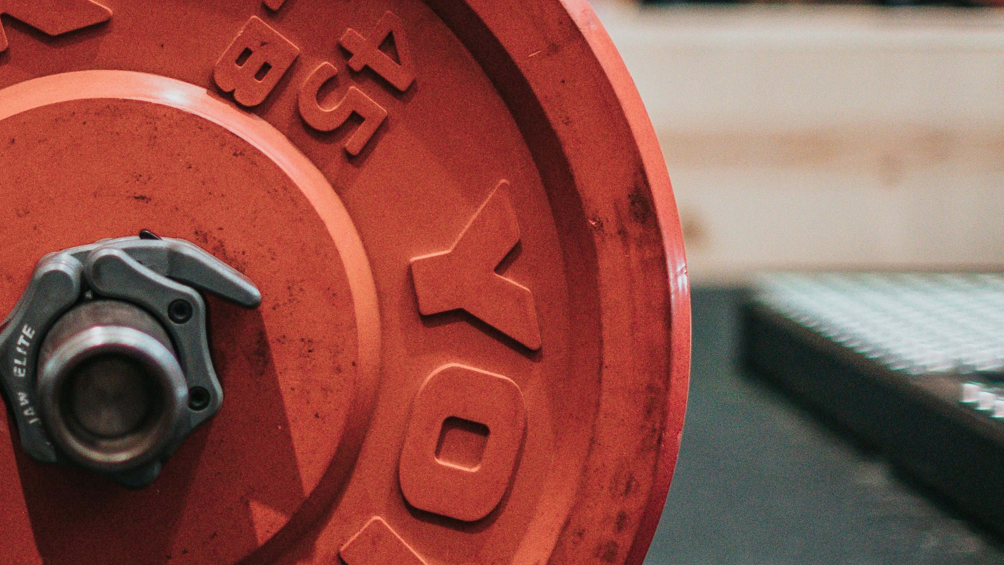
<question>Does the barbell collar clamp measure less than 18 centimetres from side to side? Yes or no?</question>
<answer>Yes.</answer>
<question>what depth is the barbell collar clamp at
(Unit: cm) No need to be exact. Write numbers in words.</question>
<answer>One hundred eighteen centimetres.</answer>
